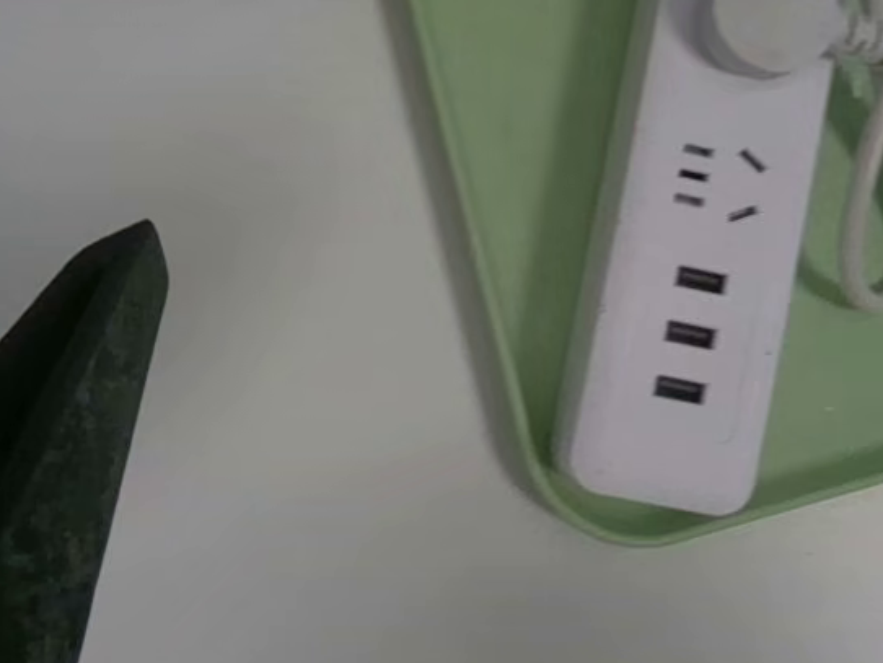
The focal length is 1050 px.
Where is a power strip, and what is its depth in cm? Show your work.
Pixel: (712, 153)
Edge pixels: (630, 76), (822, 113)
Apparent size = sqrt((822 - 630)^2 + (113 - 76)^2) = 196 px
Real size ≈ 5.1 cm
Distance from the camera = focal length * real size / apparent size = 1050 * 5.1 / 196 = 27.3 cm
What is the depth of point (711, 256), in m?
0.266
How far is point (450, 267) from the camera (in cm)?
29.2
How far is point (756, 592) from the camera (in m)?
0.296
